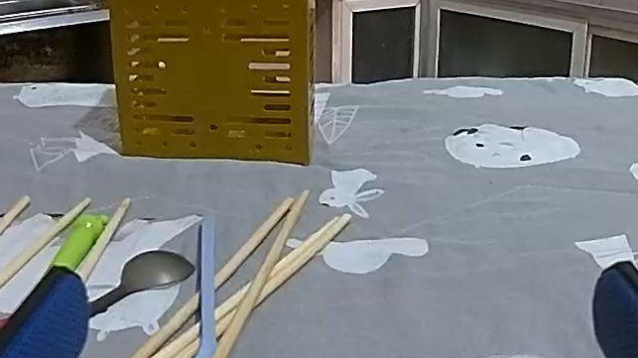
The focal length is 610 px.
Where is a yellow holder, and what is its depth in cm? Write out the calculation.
Pixel: (211, 43)
Edge pixels: (112, 50), (312, 50)
Span in pixels = 312 − 112 = 200 px
Actual span ≈ 15.3 cm
Distance from the camera = focal length × actual span / span in pixels = 610 × 15.3 / 200 = 46.7 cm
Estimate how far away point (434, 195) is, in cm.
40.5
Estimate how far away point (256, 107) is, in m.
0.45
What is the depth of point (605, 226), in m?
0.35
